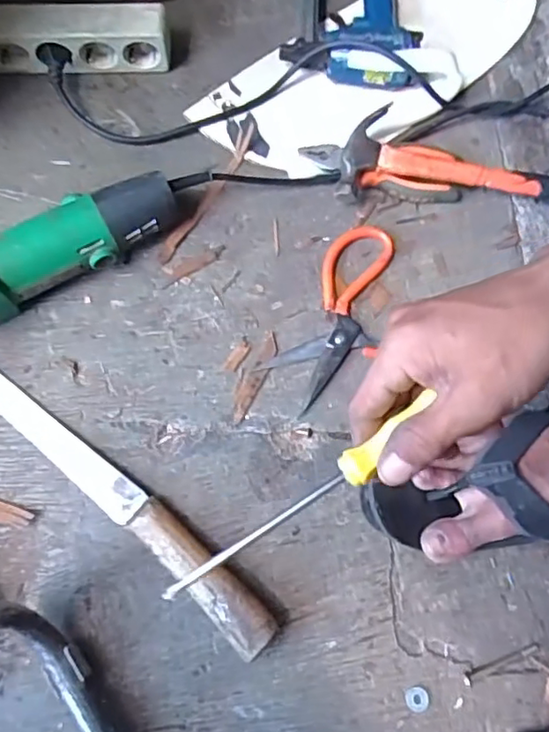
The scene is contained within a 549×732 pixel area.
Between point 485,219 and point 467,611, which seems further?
point 485,219

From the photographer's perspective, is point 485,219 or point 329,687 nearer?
point 329,687

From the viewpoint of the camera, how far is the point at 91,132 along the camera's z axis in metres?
0.599

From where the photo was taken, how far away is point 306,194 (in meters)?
0.609

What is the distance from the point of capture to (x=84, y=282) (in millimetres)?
566

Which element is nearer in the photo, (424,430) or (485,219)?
(424,430)

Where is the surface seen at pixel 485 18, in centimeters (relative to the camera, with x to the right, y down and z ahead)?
(24.5, -40.5, 70.7)

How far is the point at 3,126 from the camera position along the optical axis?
23.77 inches

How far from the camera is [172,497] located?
0.528 meters

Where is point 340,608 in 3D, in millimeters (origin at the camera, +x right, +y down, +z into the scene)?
(54, 198, 517)

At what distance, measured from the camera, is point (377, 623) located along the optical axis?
0.515 meters

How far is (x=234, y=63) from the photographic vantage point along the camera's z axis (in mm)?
643

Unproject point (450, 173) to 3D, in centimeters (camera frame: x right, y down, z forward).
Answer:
(16.8, -18.4, 58.7)

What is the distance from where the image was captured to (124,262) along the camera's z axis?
1.888 ft

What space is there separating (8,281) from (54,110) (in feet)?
0.682

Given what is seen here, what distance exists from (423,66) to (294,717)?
59.4cm

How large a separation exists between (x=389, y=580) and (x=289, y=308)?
251 millimetres

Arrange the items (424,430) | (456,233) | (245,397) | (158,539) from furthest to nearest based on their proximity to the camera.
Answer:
(456,233) → (245,397) → (158,539) → (424,430)

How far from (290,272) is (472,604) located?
328 millimetres

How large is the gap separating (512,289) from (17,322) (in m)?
0.432

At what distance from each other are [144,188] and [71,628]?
37.0 cm

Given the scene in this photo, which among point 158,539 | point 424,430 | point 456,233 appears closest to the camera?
point 424,430

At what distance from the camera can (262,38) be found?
0.657 metres
